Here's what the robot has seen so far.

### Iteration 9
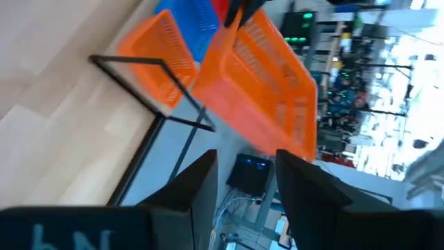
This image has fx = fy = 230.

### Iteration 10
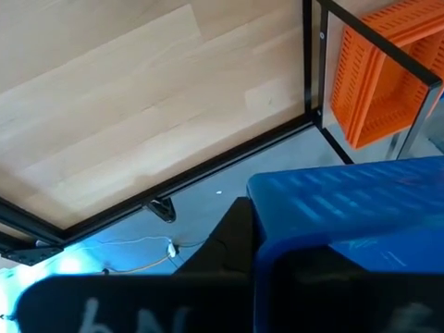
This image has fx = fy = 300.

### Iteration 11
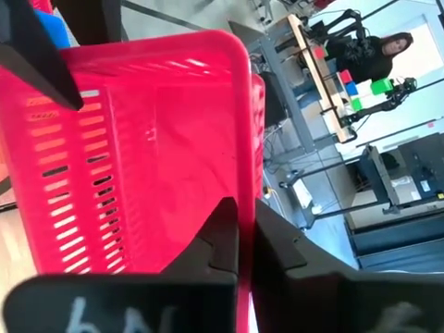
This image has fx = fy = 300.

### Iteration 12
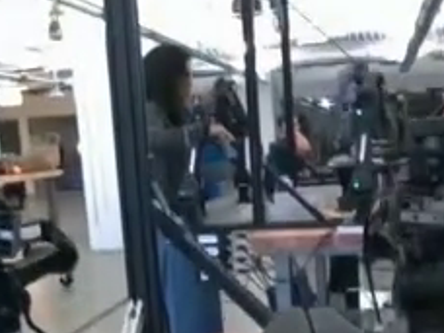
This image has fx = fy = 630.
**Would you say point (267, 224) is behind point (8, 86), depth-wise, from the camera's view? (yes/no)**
No

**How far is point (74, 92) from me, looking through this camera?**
Around 5.35 meters

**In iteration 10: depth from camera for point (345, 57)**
Around 0.33 meters

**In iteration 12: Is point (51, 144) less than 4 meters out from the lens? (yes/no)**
No

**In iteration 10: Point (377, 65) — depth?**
Around 0.28 meters

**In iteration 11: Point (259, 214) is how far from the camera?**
Around 0.09 meters

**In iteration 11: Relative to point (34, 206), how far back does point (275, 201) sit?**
Around 2.97 meters

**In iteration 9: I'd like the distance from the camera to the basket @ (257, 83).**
Around 0.32 meters

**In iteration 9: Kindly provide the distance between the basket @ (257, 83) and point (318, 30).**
Around 3.60 meters

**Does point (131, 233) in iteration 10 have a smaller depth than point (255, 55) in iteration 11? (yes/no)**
Yes

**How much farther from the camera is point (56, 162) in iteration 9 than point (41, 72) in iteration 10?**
0.10 meters

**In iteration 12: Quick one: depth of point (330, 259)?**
Around 2.51 meters

